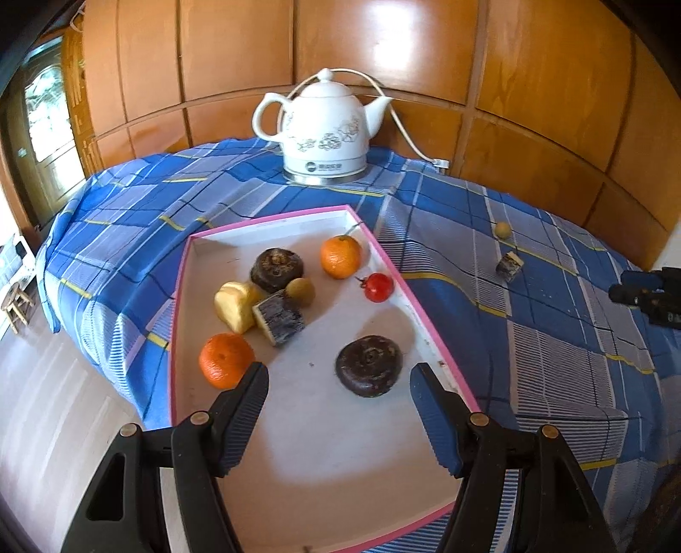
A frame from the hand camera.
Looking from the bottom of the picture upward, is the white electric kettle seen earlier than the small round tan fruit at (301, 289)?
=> no
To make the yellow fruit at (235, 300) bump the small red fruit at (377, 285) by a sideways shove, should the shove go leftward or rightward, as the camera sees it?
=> rightward
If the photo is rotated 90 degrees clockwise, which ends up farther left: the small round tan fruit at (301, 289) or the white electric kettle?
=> the small round tan fruit
